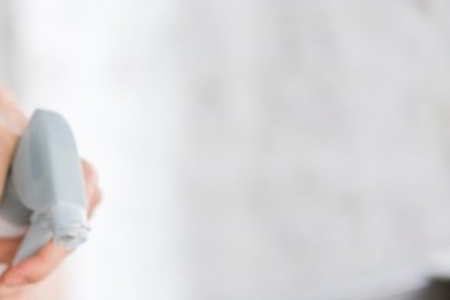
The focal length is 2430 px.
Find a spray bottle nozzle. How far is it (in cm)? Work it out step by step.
Position in the image: (46, 186)
Edge pixels: (43, 110), (48, 242)
Size in the image = √((48 - 43)² + (242 - 110)²) = 132 px
Actual size ≈ 9.0 cm
Depth = focal length · actual size / size in the image = 2430 · 9.0 / 132 = 165.7 cm
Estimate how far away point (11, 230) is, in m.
1.79
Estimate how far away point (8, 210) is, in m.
1.79
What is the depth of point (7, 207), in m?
1.79
